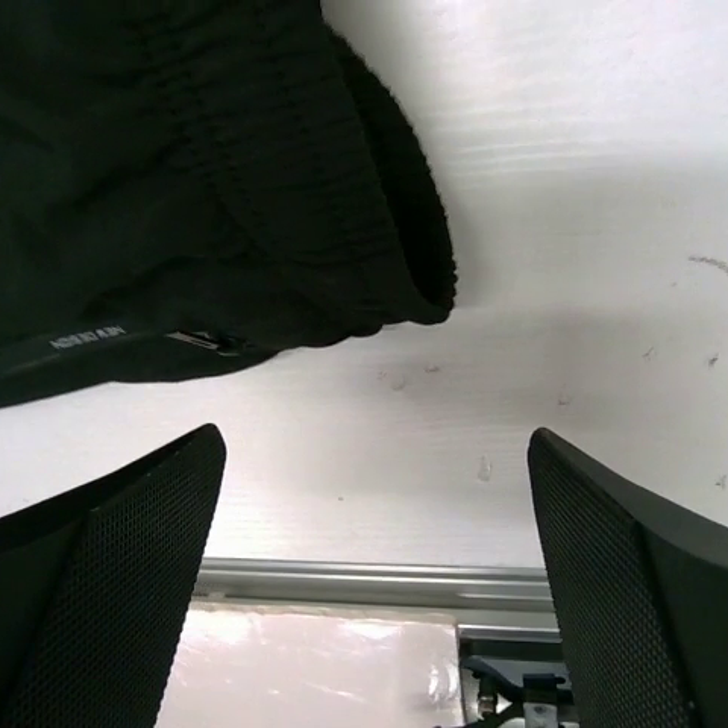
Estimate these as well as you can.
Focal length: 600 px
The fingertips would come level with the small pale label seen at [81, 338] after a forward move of 73 mm.
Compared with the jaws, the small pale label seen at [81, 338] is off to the left.
